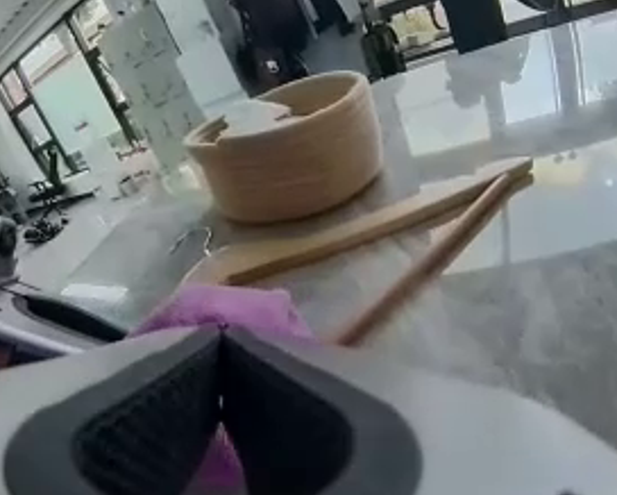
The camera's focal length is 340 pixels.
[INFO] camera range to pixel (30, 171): 4.0 m
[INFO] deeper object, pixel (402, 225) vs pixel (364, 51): Pixel (364, 51)
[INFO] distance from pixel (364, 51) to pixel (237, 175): 2.9 m
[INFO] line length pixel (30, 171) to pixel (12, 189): 0.5 m
